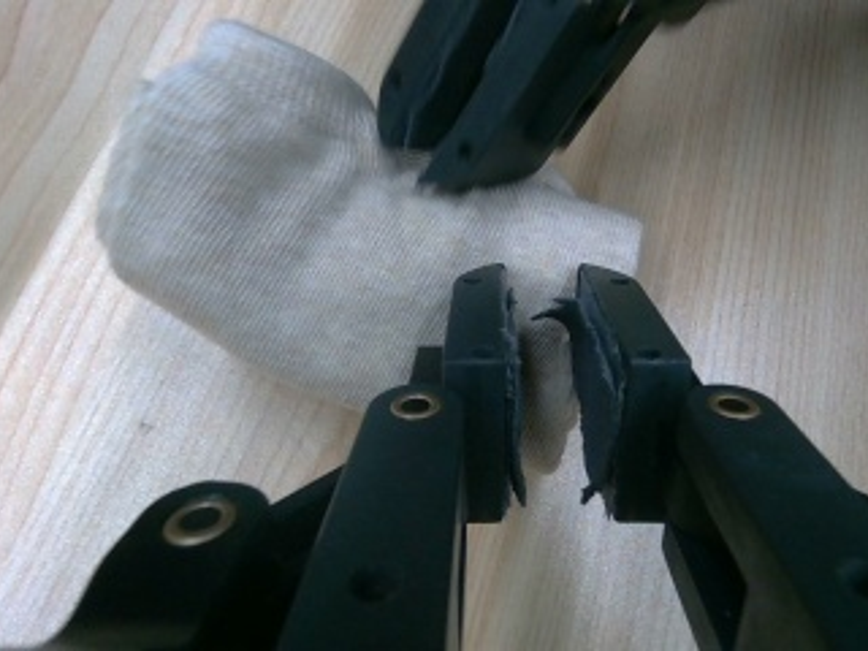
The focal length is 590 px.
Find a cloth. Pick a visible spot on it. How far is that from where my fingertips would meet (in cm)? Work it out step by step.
Where the fingertips would meet: at (552, 335), depth ≈ 11.2 cm
Cloth: at (278, 234), depth ≈ 8.4 cm
Forward = object depth − fingertip depth = 8.4 − 11.2 = -2.8 cm
Right of the fingertips ≈ -4.1 cm
Down from the fingertips ≈ -1.5 cm
Distance = √(forward² + right² + down²) = √((-2.8)² + (-4.1)² + (-1.5)²) = 5.2 cm
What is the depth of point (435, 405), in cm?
7.1
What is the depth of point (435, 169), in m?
0.09
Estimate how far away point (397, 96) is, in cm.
9.6
